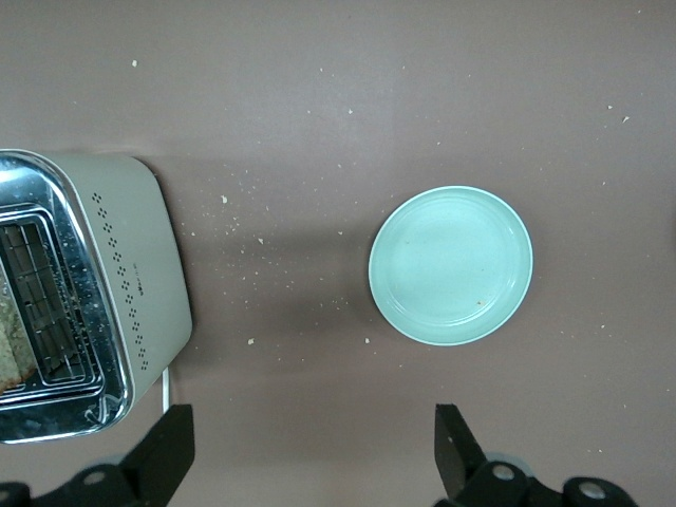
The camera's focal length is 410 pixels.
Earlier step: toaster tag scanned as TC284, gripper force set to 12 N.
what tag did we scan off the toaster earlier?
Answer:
TC284
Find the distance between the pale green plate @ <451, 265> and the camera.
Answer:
50.9cm
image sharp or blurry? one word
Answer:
Sharp
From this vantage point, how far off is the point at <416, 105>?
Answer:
47.0cm
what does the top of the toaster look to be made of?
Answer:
It looks like shiny, polished metal.
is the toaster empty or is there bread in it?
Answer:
There's bread in one of the toaster's slots.
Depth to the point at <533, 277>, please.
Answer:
52.0cm
